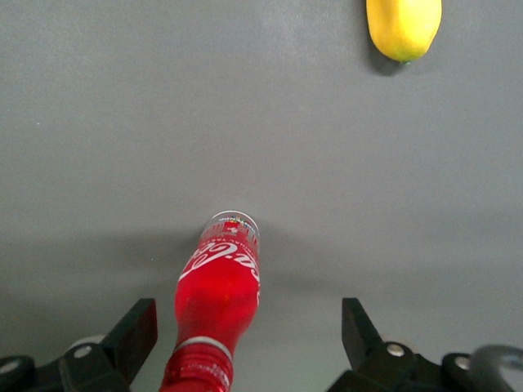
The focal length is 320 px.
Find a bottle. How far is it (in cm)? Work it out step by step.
Pixel: (216, 297)
Endpoints: (175, 297), (256, 310)
Apparent span = sqrt((256 - 175)**2 + (310 - 297)**2) = 82 px
Real span ~ 4.4 cm
Distance = focal length * real span / apparent span = 320 * 4.4 / 82 = 17.2 cm
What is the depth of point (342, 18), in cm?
26.3
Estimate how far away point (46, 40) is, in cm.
25.5
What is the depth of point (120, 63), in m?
0.262
